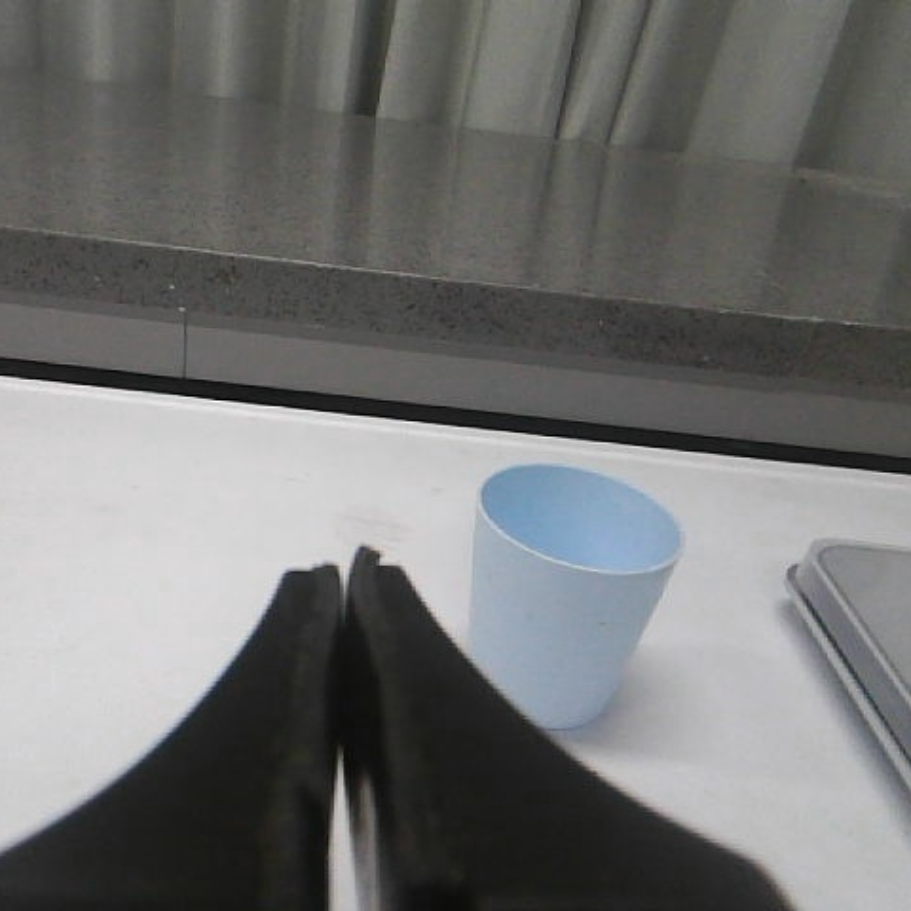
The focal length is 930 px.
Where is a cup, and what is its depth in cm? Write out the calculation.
Pixel: (581, 627)
Endpoints: (472, 552), (642, 632)
Size in the image = sqrt((642 - 472)**2 + (632 - 552)**2) = 188 px
True size ~ 6.7 cm
Depth = focal length * true size / size in the image = 930 * 6.7 / 188 = 33.1 cm
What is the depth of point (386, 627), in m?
0.101
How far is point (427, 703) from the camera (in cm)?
8.3
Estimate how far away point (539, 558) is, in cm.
32.4
